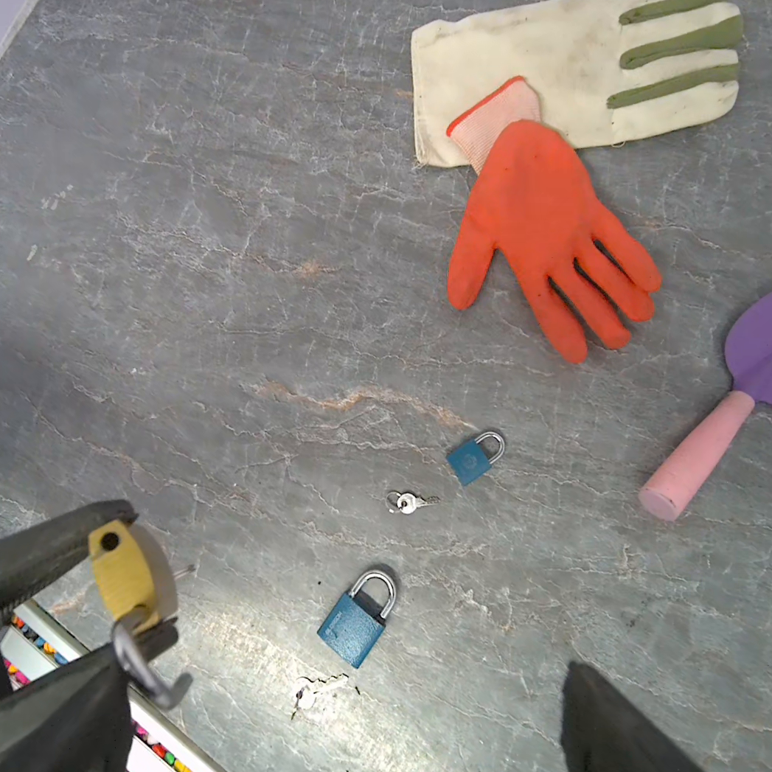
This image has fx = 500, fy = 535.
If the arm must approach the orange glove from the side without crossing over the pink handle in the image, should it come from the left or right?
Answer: Left
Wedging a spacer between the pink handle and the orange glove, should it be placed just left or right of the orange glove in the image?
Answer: Right
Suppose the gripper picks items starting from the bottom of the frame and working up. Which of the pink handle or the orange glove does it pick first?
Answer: The pink handle
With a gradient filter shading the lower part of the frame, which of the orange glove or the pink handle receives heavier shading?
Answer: The pink handle
